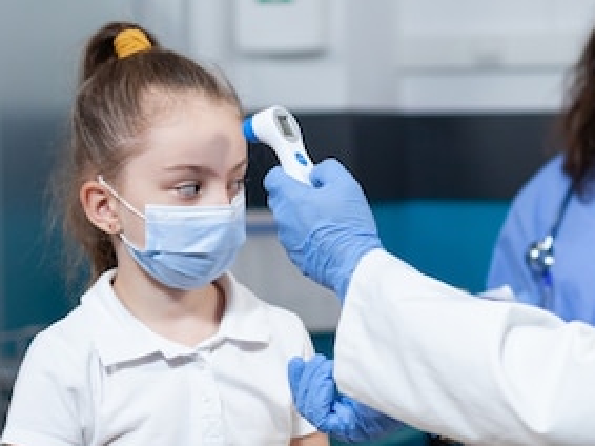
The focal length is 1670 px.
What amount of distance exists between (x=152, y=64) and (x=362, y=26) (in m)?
1.80

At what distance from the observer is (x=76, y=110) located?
5.56ft

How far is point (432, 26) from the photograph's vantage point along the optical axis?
11.7 ft

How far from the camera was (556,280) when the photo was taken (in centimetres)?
234

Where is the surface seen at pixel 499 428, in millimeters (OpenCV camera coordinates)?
(158, 160, 1291)

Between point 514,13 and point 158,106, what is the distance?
77.9 inches

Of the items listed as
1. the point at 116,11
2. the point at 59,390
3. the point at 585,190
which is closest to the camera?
the point at 59,390

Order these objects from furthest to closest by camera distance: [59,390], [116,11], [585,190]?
[116,11] > [585,190] > [59,390]

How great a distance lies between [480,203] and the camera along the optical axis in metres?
3.51

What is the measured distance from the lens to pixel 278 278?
2941 millimetres

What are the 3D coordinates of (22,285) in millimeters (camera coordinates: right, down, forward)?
(-488, 111, 3000)

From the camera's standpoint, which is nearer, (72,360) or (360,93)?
(72,360)

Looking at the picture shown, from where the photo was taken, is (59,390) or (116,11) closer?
(59,390)

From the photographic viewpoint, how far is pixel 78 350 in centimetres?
155

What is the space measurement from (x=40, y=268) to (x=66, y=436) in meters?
1.54

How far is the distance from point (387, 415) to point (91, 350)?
316 mm

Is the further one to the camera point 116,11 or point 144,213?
point 116,11

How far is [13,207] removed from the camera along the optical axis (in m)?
2.97

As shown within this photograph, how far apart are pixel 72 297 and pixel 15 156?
0.28m

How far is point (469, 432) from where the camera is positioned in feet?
4.29

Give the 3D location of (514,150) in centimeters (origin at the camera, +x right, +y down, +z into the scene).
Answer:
(45, -15, 346)

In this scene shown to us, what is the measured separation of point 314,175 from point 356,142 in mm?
1850

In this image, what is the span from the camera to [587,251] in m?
2.32
